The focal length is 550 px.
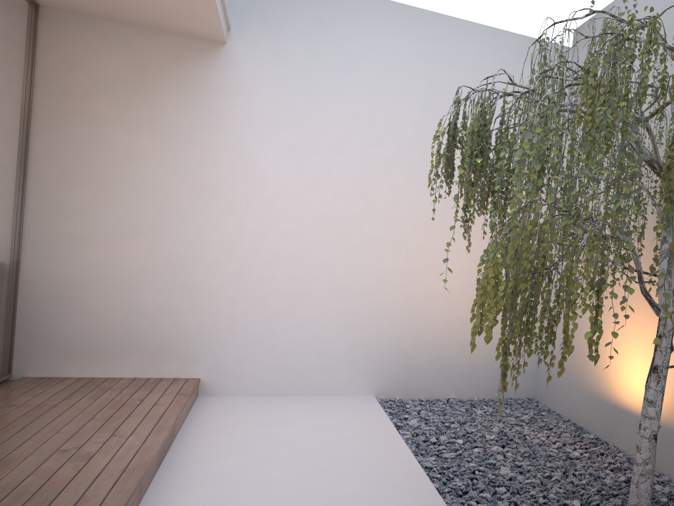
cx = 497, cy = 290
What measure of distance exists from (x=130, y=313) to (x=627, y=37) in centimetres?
375

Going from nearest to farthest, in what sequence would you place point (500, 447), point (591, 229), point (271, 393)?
point (591, 229)
point (500, 447)
point (271, 393)

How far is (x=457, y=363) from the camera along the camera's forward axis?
486 centimetres

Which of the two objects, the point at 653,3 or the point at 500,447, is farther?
the point at 653,3

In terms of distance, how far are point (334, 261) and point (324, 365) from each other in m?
0.84

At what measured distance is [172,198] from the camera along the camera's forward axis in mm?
3979

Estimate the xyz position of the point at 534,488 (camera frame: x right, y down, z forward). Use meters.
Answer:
(0.25, 1.09, 3.04)

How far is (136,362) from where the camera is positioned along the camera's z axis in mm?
3975

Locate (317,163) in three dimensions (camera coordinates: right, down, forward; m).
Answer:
(-1.39, -0.99, 4.32)

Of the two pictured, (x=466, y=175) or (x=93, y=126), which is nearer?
(x=466, y=175)

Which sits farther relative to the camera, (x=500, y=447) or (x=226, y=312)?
(x=226, y=312)

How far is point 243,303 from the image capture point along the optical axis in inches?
165

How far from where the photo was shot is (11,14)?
3.30m

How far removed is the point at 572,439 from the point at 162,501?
8.42 feet

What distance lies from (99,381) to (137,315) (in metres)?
0.50

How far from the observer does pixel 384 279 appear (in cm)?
458

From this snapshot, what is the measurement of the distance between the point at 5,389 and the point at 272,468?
1948 millimetres

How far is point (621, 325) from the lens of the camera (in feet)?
13.0

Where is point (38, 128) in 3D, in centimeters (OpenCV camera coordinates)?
(-303, -108, 367)

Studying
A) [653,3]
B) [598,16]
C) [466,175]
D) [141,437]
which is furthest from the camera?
[598,16]

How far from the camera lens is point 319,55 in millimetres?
4266

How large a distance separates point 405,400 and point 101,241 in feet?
8.28

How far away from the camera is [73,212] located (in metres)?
3.78
